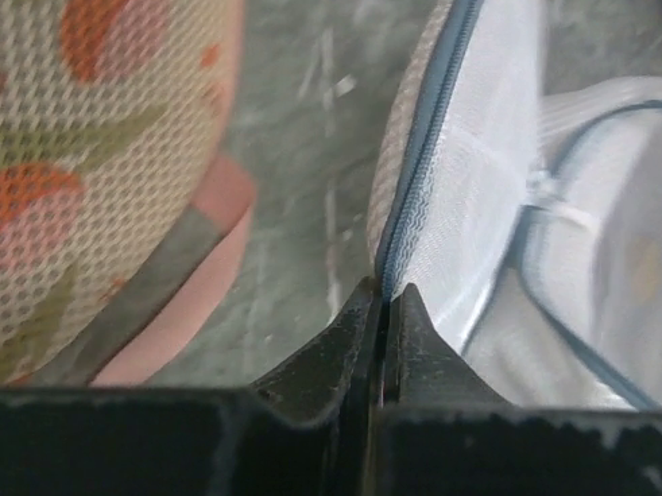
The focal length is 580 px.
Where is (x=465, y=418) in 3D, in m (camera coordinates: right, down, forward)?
(0.008, 0.010, 0.033)

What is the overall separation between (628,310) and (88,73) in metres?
0.259

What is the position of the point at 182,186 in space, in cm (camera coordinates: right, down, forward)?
(-3.8, -1.6, 15.9)

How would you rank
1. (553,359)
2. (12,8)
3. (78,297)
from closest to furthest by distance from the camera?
(12,8) < (78,297) < (553,359)

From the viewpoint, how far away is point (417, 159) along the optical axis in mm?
135

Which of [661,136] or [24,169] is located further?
[661,136]

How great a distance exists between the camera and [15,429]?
0.120 feet

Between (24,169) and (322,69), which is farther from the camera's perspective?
(322,69)

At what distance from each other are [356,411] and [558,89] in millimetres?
328

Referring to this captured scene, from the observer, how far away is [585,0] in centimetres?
35.6

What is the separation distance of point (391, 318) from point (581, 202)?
0.627 ft

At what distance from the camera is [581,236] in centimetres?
27.0

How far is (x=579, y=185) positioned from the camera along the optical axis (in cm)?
26.5

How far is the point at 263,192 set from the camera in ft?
0.696

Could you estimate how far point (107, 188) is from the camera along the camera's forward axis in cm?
14.5

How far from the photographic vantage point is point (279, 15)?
0.206 meters

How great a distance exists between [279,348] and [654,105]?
206 millimetres

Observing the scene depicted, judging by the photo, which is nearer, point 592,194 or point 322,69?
point 322,69

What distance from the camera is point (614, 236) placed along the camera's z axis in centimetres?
27.7

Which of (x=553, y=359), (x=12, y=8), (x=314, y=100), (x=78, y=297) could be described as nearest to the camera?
(x=12, y=8)

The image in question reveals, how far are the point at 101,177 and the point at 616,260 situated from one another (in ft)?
0.793

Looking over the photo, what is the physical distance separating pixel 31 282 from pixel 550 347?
21.2 centimetres

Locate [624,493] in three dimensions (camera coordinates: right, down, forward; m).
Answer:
(0.016, 0.013, 0.030)
